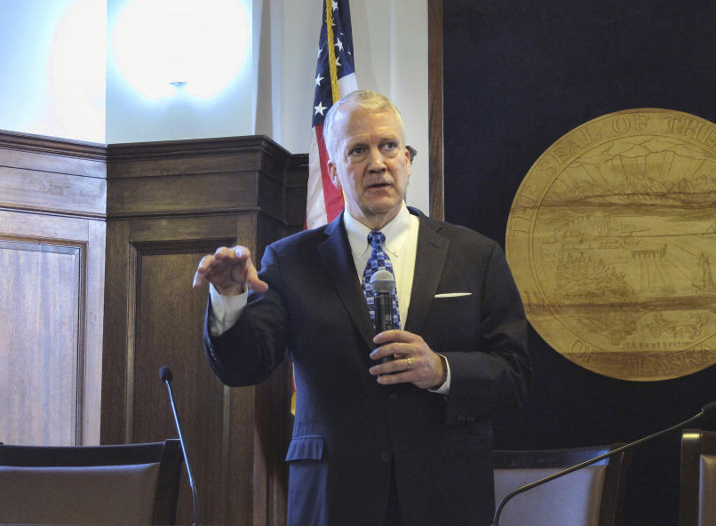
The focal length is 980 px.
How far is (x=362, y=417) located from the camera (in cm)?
201

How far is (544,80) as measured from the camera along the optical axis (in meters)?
4.24

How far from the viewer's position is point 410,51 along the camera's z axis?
14.6 feet

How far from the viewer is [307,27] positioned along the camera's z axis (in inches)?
182

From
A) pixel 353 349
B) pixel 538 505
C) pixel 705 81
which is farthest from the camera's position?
pixel 705 81

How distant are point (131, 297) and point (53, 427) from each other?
0.62 m

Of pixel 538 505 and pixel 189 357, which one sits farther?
pixel 189 357

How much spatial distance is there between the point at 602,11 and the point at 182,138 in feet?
6.33

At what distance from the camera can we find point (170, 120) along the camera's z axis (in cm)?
447

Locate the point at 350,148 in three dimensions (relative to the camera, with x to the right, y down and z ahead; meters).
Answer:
(-0.02, -0.26, 2.26)

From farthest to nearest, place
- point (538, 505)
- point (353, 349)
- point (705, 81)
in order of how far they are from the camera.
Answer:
point (705, 81)
point (538, 505)
point (353, 349)

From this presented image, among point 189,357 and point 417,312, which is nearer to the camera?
point 417,312

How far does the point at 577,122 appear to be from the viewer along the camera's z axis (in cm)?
417

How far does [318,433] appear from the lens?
6.65 ft

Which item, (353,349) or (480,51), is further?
(480,51)

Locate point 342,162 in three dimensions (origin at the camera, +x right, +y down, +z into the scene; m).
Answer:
(-0.04, -0.23, 2.27)

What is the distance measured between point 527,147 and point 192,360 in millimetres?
1685

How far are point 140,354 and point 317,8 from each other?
1.80 meters

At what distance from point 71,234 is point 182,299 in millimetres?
571

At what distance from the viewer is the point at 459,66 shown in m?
4.39

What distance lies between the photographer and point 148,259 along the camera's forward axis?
4255 millimetres

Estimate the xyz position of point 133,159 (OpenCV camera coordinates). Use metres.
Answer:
(-0.98, -0.45, 4.29)

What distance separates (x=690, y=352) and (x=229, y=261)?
2.55 metres
